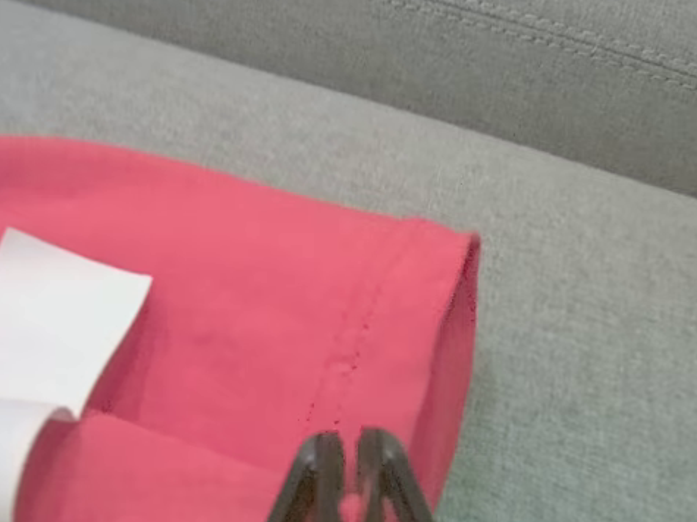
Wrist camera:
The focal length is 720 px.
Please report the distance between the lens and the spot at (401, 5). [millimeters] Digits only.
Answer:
345
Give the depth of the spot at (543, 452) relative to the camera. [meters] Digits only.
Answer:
0.155
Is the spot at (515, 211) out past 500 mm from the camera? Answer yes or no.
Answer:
No
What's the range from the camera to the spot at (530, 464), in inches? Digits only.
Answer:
6.0
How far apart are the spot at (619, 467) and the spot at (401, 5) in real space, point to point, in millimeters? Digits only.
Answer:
249
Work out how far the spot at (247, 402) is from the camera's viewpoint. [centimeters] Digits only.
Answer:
12.8
